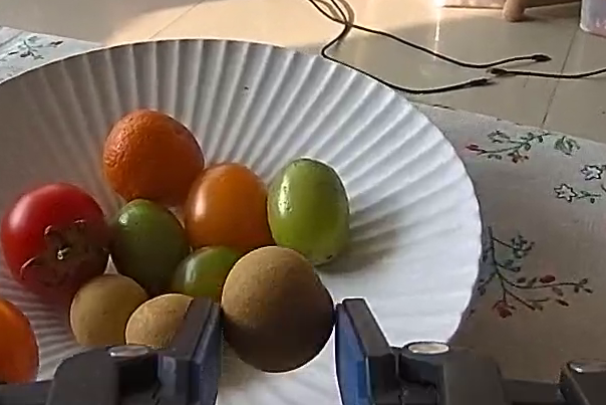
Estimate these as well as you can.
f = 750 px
[request] Need the farther of the brown fruit seen at (279, 311) and the white ribbed plate from the camera.
[reply] white ribbed plate
[request] Before I pick it up, is the brown fruit seen at (279, 311) wider than 10 millimeters?
[reply] Yes.
[request] From this vantage point, how far off is the red tomato seen at (56, 229) in millimeters? Number only.
[reply] 216
